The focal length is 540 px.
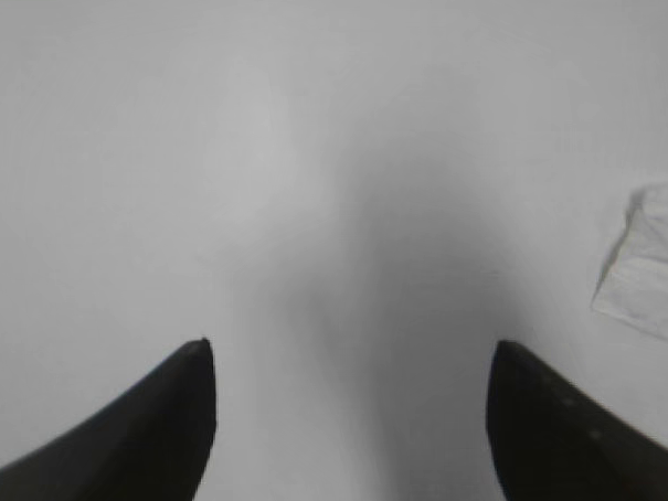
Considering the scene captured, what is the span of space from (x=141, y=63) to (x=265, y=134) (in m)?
0.061

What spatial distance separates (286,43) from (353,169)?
6.1 cm

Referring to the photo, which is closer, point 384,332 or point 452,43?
point 452,43

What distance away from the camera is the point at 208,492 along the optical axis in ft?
0.887

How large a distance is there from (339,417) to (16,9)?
23.2 centimetres

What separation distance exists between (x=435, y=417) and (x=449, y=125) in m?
0.138

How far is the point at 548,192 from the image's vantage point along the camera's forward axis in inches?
9.54

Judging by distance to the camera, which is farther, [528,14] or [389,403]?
[389,403]

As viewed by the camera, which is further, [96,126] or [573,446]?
[96,126]

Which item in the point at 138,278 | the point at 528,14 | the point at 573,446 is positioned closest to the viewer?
the point at 573,446

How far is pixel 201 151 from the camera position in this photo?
24.3 cm

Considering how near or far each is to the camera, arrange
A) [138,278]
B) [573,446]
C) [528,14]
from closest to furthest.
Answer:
1. [573,446]
2. [528,14]
3. [138,278]

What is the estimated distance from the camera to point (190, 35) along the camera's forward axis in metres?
0.234

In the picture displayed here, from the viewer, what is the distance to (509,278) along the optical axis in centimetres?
25.0

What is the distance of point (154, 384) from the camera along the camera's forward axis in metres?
0.097

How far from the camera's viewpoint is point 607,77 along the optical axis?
0.764ft

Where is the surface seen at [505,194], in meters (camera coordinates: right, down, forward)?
(0.077, -0.025, 0.243)

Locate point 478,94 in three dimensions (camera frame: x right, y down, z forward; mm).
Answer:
(63, -68, 236)

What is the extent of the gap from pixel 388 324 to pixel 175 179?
0.388ft

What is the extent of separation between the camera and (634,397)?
0.258 metres

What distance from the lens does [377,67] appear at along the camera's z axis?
234mm

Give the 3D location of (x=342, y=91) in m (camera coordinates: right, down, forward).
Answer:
(0.004, -0.070, 0.237)

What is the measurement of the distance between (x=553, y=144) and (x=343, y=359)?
13.7 centimetres
